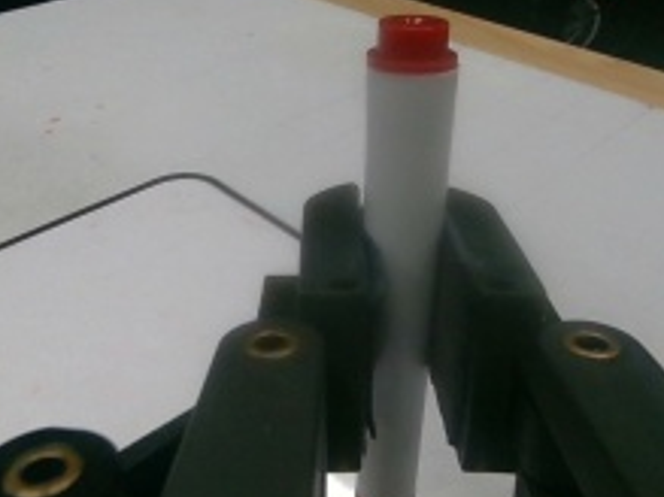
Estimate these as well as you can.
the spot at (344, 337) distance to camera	3.0in.
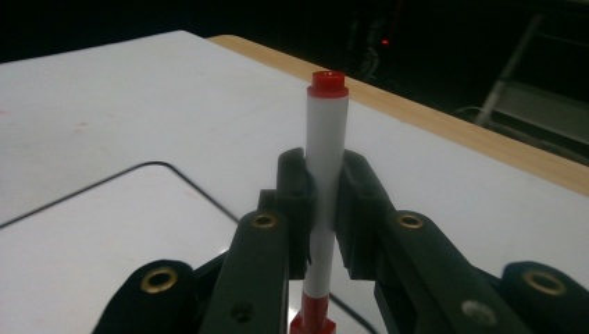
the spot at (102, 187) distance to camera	8.1in.
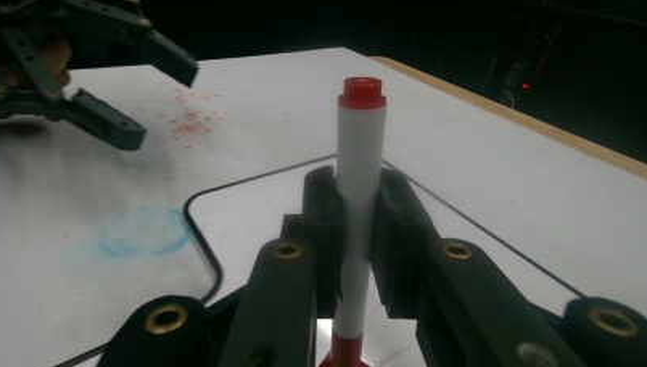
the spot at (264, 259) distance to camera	2.6in.
